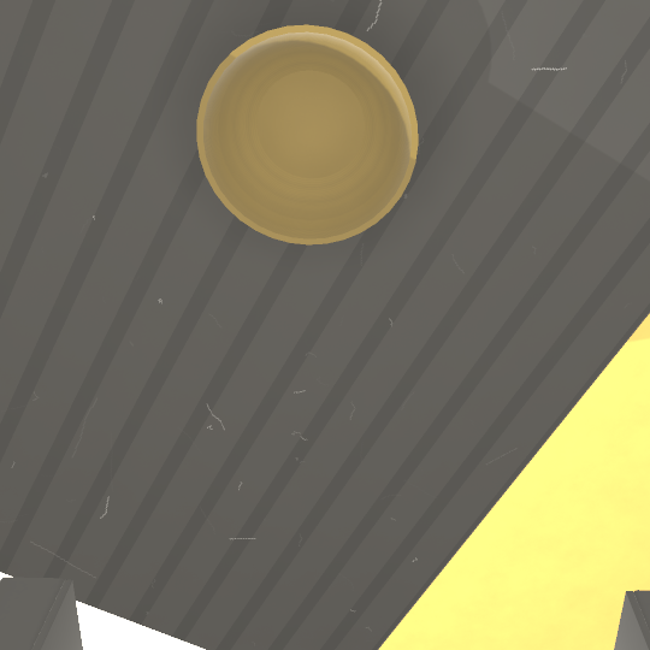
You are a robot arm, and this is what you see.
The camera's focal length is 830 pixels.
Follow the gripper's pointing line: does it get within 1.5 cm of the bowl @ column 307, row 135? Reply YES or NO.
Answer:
NO
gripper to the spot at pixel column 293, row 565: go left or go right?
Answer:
left
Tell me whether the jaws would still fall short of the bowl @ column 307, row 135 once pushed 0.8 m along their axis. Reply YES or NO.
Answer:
NO
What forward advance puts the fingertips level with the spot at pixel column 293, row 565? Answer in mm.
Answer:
338 mm
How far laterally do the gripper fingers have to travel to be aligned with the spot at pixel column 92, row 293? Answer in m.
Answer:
left 0.15 m
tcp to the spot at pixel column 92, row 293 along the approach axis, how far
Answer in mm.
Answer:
329 mm
